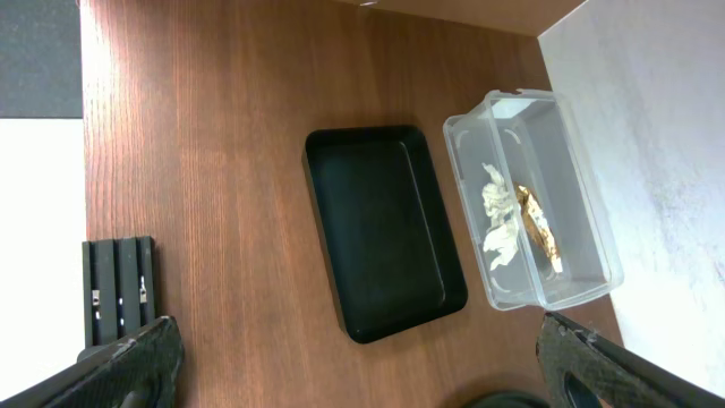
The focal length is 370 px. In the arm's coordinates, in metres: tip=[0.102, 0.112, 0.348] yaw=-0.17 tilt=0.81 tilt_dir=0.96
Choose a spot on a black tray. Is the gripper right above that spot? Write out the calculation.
Black tray: at (386, 237)
Where the gripper would land: (232, 307)
Gap right in the picture: about 0.197 m
Gap up in the picture: about 0.095 m
Picture right, in the arm's axes = (cos(yaw), sin(yaw)) = (cos(-0.17), sin(-0.17)) = (0.986, -0.169)
Picture up, in the arm's axes = (-sin(yaw), cos(yaw)) = (0.169, 0.986)
Move = gap right * picture right + gap up * picture up = 0.197 * (0.986, -0.169) + 0.095 * (0.169, 0.986) = (0.210, 0.060) m
New position = tip + move = (0.102, 0.112) + (0.210, 0.060) = (0.312, 0.172) m
Length of the move = sqrt(0.210^2 + 0.060^2) = 0.218 m
Lined up (within 0.02 m)? 0.218 >= 0.02, so no
